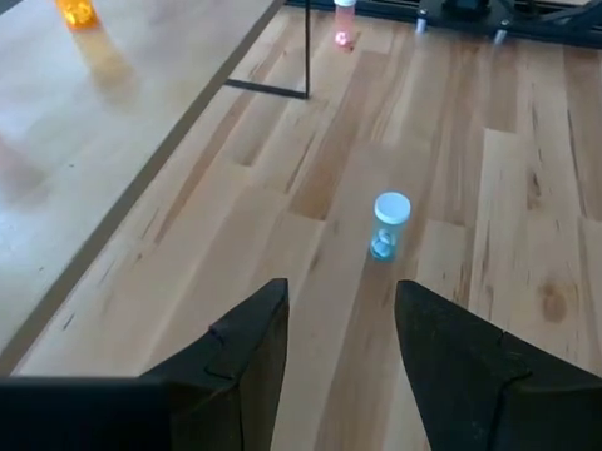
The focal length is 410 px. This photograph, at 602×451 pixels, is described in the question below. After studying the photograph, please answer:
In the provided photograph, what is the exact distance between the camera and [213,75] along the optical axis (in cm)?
26.3

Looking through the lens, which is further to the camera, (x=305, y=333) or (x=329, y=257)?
(x=329, y=257)

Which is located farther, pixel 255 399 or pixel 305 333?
pixel 305 333

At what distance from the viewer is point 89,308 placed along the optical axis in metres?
0.33

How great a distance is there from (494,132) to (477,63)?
5.21 inches

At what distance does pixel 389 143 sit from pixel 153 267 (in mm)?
266

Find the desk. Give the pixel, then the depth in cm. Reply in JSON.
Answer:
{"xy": [460, 251], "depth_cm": 35.0}

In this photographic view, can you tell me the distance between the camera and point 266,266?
1.145 feet

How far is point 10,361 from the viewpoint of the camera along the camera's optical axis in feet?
0.53

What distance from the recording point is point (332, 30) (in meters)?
0.57

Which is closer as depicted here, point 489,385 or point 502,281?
point 489,385

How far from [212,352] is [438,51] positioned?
22.23 inches

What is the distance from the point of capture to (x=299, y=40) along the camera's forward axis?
55.7 cm

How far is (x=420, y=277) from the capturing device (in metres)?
0.34

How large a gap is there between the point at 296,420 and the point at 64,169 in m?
0.21

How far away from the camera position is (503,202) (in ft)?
1.25

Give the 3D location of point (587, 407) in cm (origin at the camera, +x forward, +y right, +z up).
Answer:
(4.3, 3.2, -2.0)

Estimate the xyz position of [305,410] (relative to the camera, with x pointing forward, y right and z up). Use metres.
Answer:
(0.280, 0.003, -0.128)
